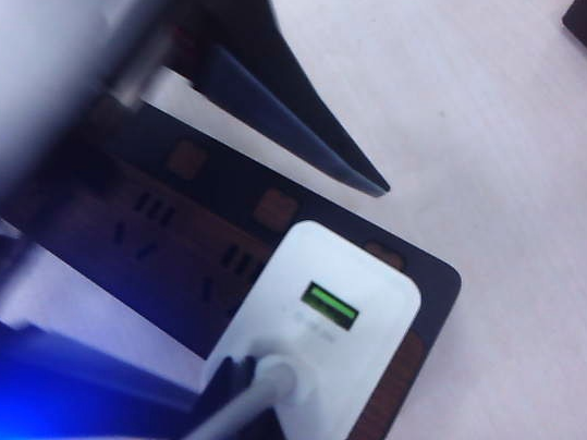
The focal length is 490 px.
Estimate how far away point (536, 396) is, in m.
0.169
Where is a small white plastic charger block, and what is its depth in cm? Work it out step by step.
Position in the image: (327, 308)
Opposite edges: (247, 295), (379, 378)
Size in the image = sqrt((379 - 247)**2 + (378 - 295)**2) = 156 px
Actual size ~ 3.3 cm
Distance = focal length * actual size / size in the image = 490 * 3.3 / 156 = 10.4 cm
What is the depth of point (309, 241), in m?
0.114
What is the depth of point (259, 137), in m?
0.214
